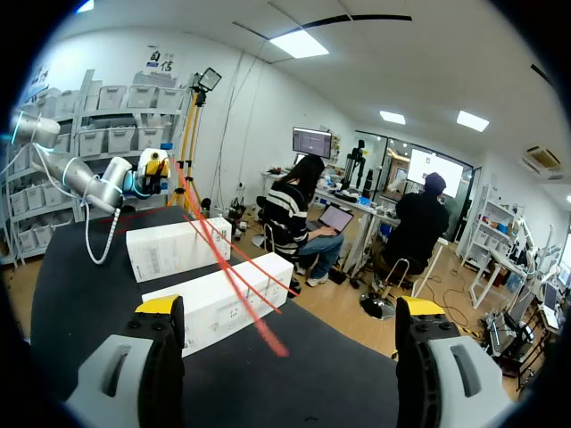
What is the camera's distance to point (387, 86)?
226.9 centimetres

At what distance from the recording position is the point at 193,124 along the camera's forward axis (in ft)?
6.495

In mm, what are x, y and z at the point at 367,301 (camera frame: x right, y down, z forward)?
(699, 759, 1492)

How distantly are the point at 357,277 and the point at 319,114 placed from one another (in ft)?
11.978

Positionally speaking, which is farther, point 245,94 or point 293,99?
point 293,99

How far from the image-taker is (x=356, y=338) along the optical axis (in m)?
1.109

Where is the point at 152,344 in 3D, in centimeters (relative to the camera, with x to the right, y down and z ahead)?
(-5.3, 4.8, 4.5)

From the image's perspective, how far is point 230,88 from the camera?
7.111 ft

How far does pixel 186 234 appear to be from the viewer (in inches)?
15.19

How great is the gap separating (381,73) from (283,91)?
1.772m

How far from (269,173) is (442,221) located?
203.9 centimetres

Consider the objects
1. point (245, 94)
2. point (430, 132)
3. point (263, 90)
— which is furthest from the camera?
point (430, 132)

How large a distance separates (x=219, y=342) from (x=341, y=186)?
203.1 cm

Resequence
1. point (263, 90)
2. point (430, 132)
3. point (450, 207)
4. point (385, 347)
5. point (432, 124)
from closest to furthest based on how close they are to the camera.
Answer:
point (385, 347) → point (263, 90) → point (432, 124) → point (430, 132) → point (450, 207)

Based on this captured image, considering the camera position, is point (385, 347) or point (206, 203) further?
point (206, 203)

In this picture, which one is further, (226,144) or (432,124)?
(432,124)

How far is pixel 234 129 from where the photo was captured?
2.529 metres

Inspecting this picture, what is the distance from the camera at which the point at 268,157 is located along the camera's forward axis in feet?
10.714

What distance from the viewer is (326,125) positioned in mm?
4208

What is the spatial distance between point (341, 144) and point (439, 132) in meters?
2.852

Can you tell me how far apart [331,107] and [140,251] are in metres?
4.934

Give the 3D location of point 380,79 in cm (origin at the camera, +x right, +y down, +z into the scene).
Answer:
(143.1, -220.1, 212.5)

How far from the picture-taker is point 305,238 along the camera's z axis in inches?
47.07
